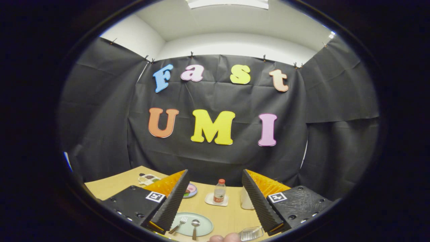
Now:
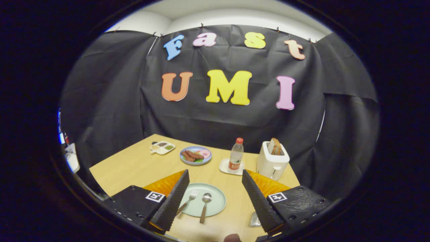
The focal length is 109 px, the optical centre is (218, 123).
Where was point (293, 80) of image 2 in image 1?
[275, 117]
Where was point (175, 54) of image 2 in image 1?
[163, 87]
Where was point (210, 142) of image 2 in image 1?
[195, 177]
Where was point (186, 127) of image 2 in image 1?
[172, 163]
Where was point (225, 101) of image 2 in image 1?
[209, 141]
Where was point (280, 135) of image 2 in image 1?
[263, 169]
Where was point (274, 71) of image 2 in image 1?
[257, 109]
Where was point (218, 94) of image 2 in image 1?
[203, 134]
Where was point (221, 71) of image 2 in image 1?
[206, 110]
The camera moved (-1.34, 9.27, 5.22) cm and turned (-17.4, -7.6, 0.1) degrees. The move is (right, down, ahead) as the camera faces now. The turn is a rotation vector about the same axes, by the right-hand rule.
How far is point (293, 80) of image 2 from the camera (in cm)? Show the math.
In image 1: (275, 117)
Lens distortion: too large to triangulate
Depth by eye ≈ 65.9 cm
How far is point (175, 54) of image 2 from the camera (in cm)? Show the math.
In image 1: (163, 87)
Lens distortion: too large to triangulate
Depth by eye ≈ 79.3 cm
